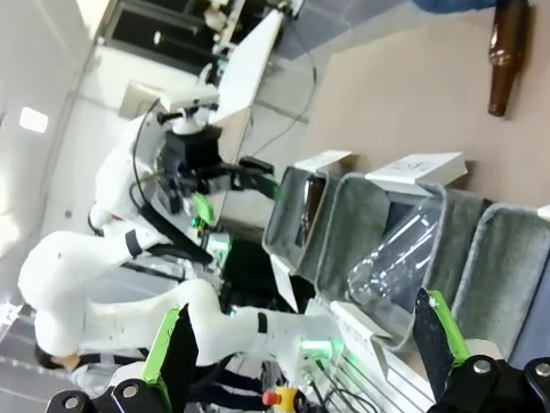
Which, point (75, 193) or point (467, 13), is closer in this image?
point (467, 13)

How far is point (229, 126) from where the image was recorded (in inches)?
75.90

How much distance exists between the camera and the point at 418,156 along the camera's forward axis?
56.9 centimetres

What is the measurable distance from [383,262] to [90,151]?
5156 mm

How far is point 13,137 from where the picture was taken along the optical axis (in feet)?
11.485

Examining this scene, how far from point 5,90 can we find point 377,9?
10.327ft

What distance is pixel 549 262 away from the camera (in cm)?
37.4

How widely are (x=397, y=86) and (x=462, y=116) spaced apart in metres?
0.186

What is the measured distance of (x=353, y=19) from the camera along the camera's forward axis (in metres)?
2.691

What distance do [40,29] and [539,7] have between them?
14.221 ft

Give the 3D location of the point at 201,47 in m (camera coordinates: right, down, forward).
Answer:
(-0.959, -2.076, 5.109)

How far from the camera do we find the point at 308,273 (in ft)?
2.331

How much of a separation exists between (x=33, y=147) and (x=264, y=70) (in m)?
3.584

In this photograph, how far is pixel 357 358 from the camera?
0.815 m

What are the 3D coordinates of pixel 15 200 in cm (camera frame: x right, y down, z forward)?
(-275.2, -8.1, 382.7)

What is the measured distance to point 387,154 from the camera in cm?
69.4

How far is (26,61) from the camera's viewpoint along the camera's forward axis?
3.372 m

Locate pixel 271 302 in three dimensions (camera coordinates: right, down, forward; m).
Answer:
(-0.019, 0.453, 1.922)

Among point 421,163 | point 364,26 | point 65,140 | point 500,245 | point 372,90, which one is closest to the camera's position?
point 500,245

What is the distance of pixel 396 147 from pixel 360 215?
13.2 centimetres

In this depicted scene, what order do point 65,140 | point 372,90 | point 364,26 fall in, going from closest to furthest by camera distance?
1. point 372,90
2. point 364,26
3. point 65,140

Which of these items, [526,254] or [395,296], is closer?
[526,254]

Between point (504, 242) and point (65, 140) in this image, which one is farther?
point (65, 140)
